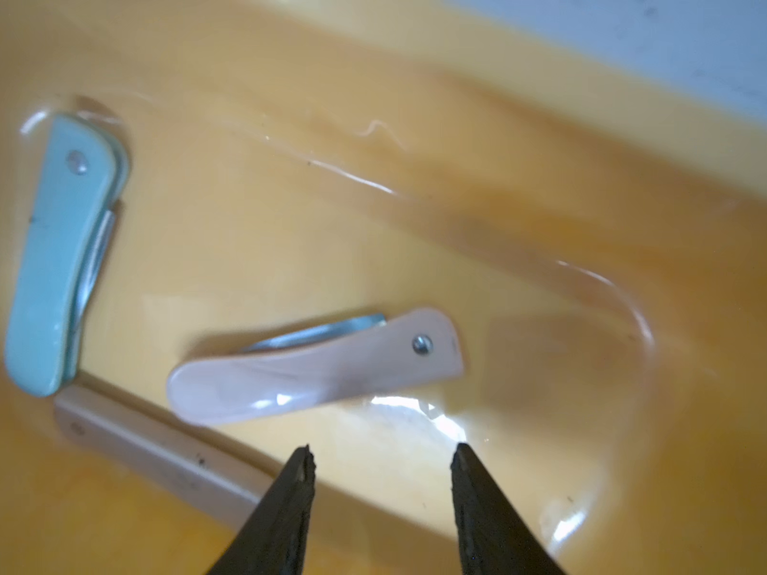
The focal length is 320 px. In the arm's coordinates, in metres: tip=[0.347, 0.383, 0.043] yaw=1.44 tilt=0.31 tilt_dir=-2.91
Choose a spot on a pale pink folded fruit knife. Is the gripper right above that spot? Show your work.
Pale pink folded fruit knife: at (315, 369)
Where the gripper would land: (386, 427)
Error right in the picture ~ -0.023 m
Error up in the picture ~ 0.021 m
Picture right, in the arm's axes = (cos(yaw), sin(yaw)) = (cos(1.44), sin(1.44)) = (0.130, 0.991)
Picture up, in the arm's axes = (-sin(yaw), cos(yaw)) = (-0.991, 0.130)
Move = error right * picture right + error up * picture up = -0.023 * (0.130, 0.991) + 0.021 * (-0.991, 0.130) = (-0.024, -0.020) m
New position = tip + move = (0.347, 0.383) + (-0.024, -0.020) = (0.323, 0.363) m
Length of the move = sqrt((-0.024)**2 + (-0.020)**2) = 0.031 m
Lined up (within 0.02 m)? 0.031 >= 0.02, so no
